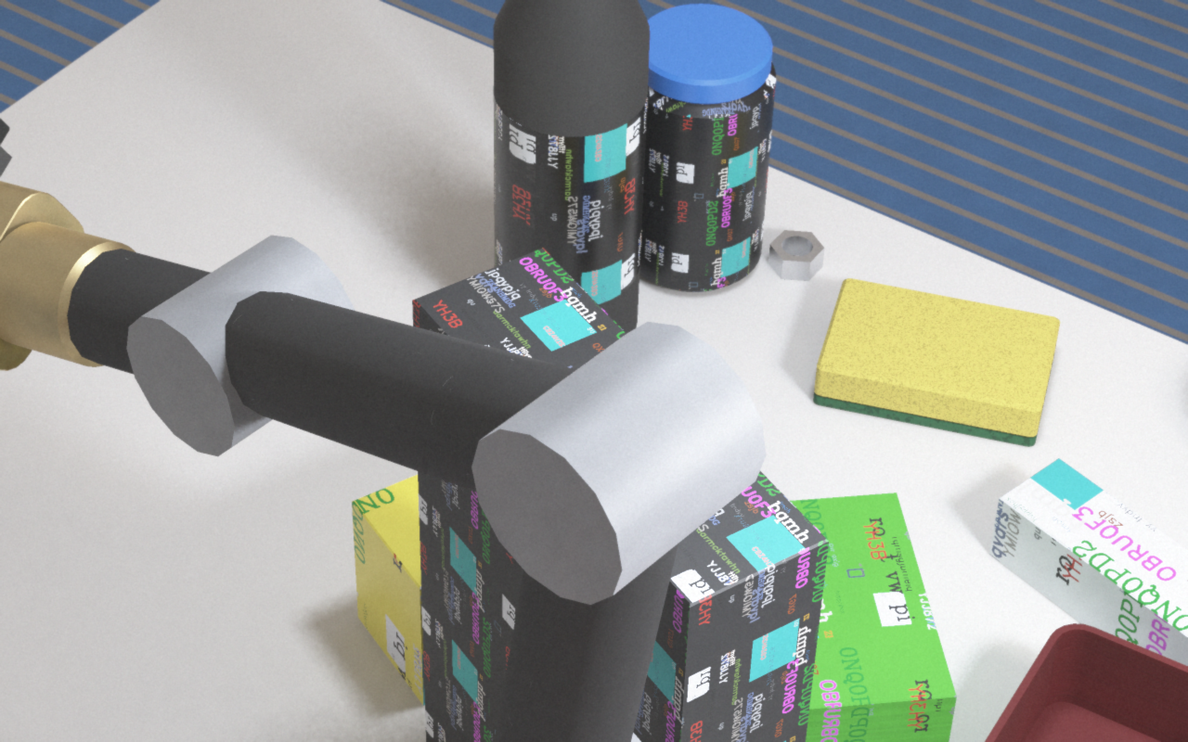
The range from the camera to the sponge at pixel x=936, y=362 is 1.37 meters.
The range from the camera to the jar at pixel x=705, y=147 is 1.38 meters.
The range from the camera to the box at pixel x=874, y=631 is 1.17 meters.
